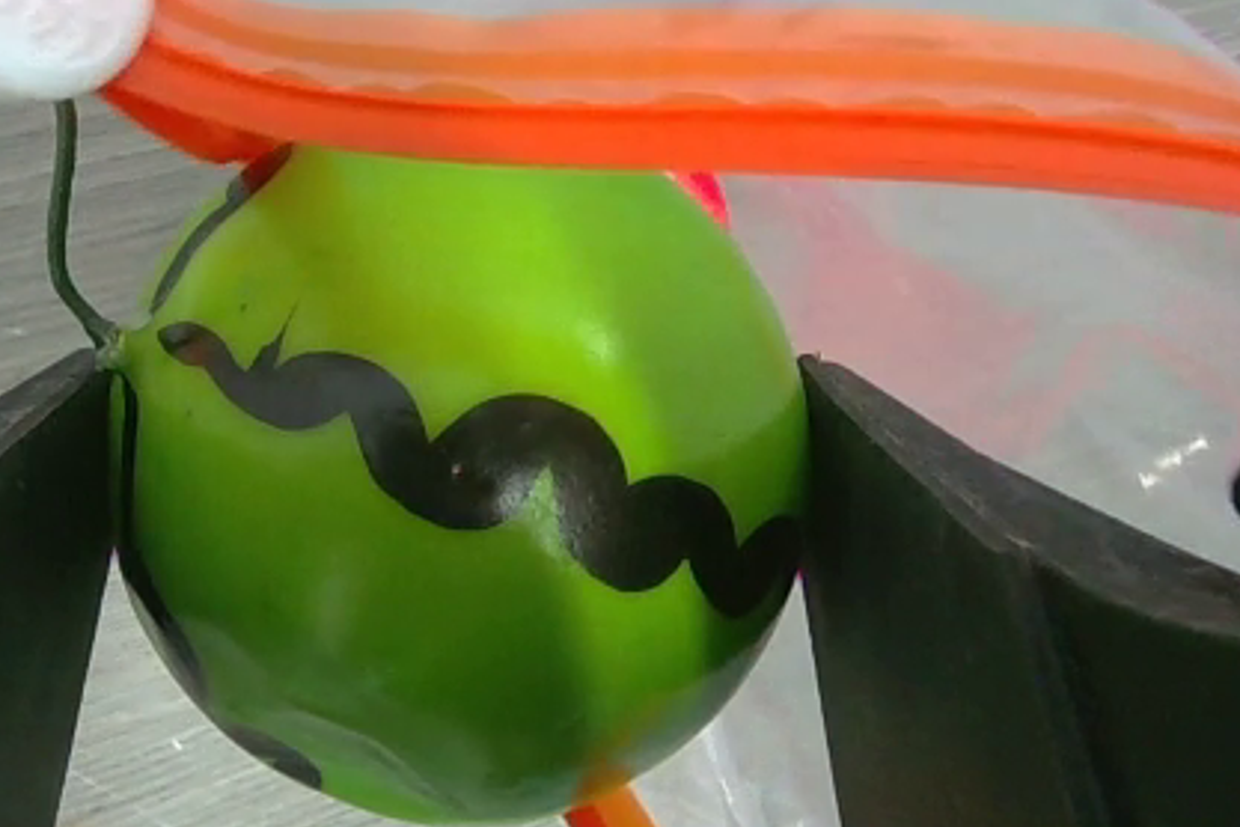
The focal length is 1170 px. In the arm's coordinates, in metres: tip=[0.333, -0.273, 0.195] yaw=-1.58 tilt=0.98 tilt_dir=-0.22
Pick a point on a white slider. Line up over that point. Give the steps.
White slider: pixel (19, 1)
Going straight down, the gripper lands at: (447, 384)
Error right in the image: about -0.049 m
Error up in the image: about 0.028 m
Image right, in the arm's axes = (cos(yaw), sin(yaw)) = (cos(-1.58), sin(-1.58)) = (-0.009, -1.000)
Image up, in the arm's axes = (-sin(yaw), cos(yaw)) = (1.000, -0.009)
Move = error right * image right + error up * image up = -0.049 * (-0.009, -1.000) + 0.028 * (1.000, -0.009) = (0.028, 0.049) m
Goal = tip + move = (0.333, -0.273) + (0.028, 0.049) = (0.361, -0.224) m
Length of the move = sqrt(0.028^2 + 0.049^2) = 0.056 m
Lined up already (within 0.02 m)? 0.056 >= 0.02, so no
